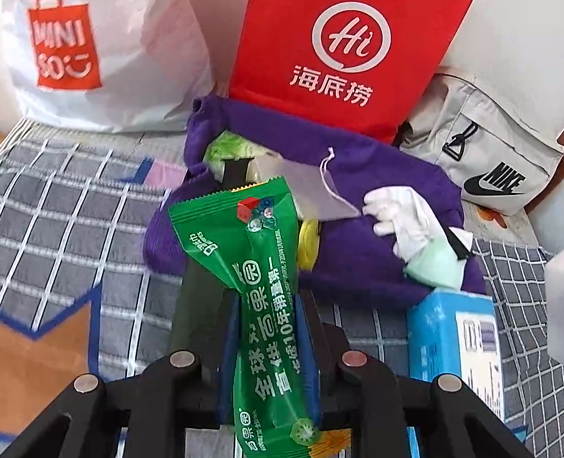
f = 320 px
> Is a white plastic bag visible?
Yes
> Can the camera see the checked bedspread right now?
Yes
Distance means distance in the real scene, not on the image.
> Let me check the distance from the point at <87, 173> to the point at <485, 86>.
About 19.7 inches
